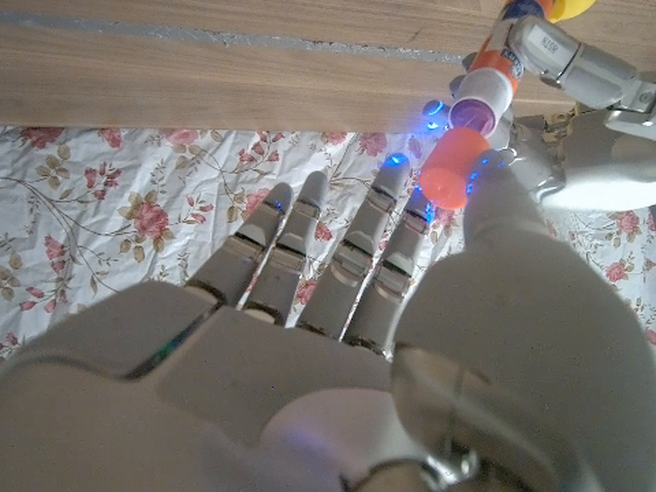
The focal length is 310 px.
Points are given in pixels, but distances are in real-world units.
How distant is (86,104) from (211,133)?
174 mm

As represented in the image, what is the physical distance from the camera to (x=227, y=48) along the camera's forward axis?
1.148 feet

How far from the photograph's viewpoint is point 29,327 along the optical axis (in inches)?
20.23

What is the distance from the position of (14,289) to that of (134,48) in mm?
421

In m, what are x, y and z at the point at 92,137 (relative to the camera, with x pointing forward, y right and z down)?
(0.532, -0.384, -0.164)

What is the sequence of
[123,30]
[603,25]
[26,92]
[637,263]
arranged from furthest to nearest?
[637,263] > [26,92] > [603,25] > [123,30]

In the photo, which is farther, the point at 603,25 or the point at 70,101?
the point at 70,101

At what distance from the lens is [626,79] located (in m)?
0.120

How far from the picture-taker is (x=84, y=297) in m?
0.527

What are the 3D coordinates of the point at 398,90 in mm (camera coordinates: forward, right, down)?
(475, 111, -222)

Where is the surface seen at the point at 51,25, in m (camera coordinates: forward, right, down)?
(0.303, -0.252, -0.186)

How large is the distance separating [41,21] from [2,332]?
45.2 cm

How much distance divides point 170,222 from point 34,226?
194 millimetres

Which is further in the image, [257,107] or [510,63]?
[257,107]

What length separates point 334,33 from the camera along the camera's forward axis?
33.6 centimetres

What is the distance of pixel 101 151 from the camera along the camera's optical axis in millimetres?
535

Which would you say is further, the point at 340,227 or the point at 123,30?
the point at 340,227

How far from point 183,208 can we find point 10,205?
0.245 m

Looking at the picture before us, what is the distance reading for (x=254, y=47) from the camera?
351 mm

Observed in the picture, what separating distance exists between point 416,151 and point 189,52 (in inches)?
18.48

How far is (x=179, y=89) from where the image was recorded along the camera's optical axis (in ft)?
1.397

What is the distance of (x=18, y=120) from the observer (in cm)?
47.6

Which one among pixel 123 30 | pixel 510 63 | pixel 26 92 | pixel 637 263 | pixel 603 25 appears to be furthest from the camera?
pixel 637 263
